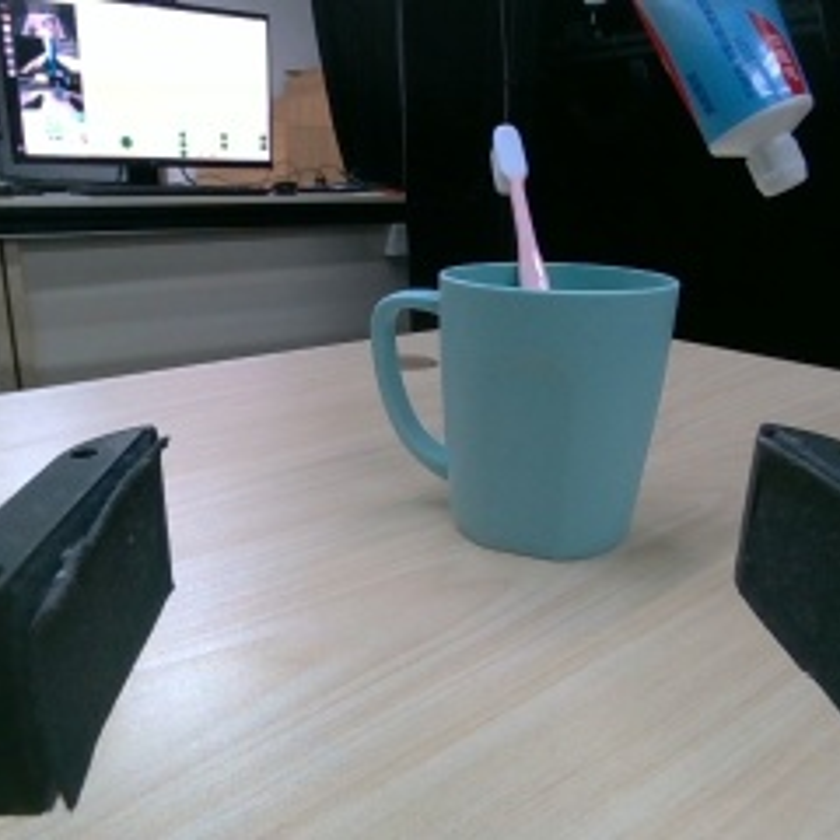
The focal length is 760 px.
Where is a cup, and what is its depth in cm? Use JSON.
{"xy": [551, 355], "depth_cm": 25.1}
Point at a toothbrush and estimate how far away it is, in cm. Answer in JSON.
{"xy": [509, 159], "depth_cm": 33.3}
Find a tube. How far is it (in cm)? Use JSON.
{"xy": [719, 40], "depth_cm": 27.7}
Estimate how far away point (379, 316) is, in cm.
31.1
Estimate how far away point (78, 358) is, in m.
1.49
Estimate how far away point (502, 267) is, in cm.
31.9
